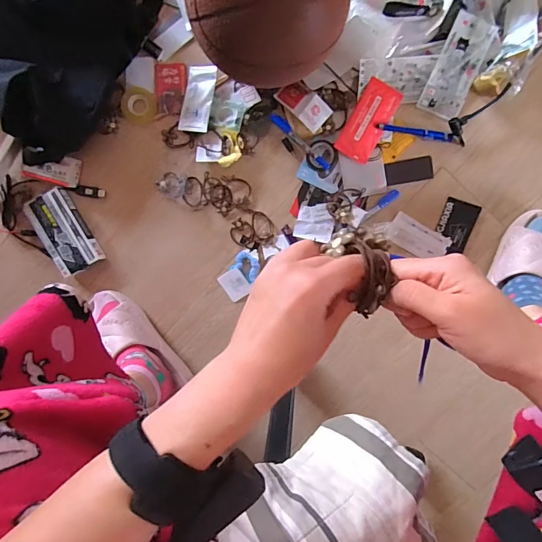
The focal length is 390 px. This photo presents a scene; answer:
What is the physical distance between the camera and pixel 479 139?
2.240ft

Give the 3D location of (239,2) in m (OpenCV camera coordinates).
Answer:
(-0.038, -0.325, 0.470)

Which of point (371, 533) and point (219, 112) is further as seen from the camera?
point (219, 112)

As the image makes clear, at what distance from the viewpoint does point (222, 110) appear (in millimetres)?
676

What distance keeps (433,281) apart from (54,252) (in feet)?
2.17

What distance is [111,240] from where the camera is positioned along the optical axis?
2.336 feet

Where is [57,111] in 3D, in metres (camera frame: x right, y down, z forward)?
(-0.345, -0.258, 0.629)

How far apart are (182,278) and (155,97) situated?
1.068 feet

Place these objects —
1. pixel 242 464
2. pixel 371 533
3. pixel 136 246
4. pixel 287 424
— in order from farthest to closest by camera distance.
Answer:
pixel 136 246, pixel 287 424, pixel 371 533, pixel 242 464

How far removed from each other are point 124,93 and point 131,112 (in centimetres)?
3.4

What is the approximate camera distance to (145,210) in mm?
710

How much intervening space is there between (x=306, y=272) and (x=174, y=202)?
51.4 centimetres

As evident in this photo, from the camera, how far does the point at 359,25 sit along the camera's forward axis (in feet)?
2.08

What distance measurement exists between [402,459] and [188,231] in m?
0.50

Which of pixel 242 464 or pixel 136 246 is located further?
pixel 136 246

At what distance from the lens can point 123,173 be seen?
2.304ft

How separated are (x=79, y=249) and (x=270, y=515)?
539 mm

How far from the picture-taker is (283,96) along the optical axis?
26.41 inches

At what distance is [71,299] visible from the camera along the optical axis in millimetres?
484

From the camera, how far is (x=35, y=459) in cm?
27.4

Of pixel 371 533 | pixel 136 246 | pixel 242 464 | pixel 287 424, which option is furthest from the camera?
pixel 136 246

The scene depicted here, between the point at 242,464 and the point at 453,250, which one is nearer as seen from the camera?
the point at 242,464

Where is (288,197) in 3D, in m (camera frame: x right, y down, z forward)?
(0.031, -0.133, 0.703)
